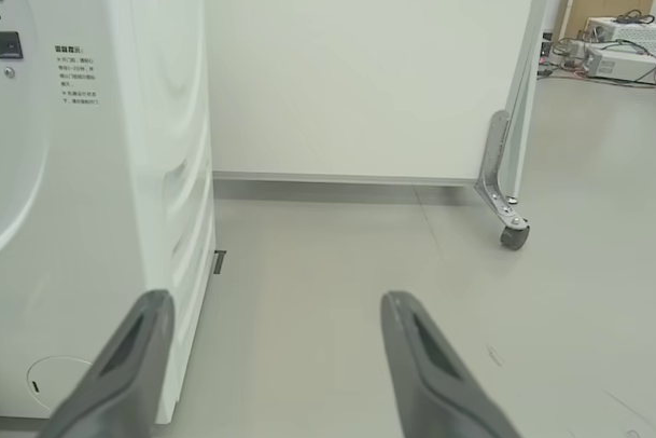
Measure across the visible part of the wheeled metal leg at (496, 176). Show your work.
Actual size ≈ 24.9 cm
Edges: (488, 131), (509, 248)
Size in pixels = √((509 − 488)² + (248 − 131)²) = 119 px
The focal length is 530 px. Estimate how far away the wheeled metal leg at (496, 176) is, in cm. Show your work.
Depth = focal length × actual size / size in pixels = 530 × 24.9 / 119 = 110.9 cm
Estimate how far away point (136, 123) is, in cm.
45.7
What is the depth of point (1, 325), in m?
0.57
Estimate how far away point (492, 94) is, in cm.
103.7
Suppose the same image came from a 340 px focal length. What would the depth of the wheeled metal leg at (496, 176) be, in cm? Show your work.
Depth = focal length × actual size / size in pixels = 340 × 24.9 / 119 = 71.1 cm
